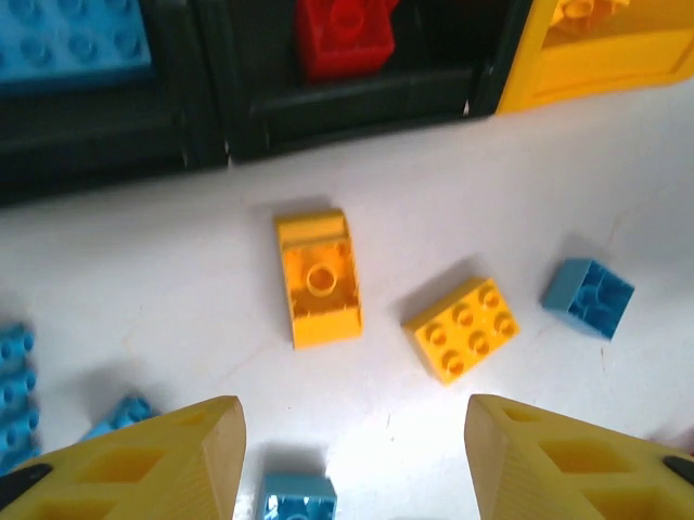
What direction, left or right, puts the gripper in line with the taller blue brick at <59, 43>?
Left.

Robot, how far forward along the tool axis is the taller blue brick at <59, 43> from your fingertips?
0.112 m.

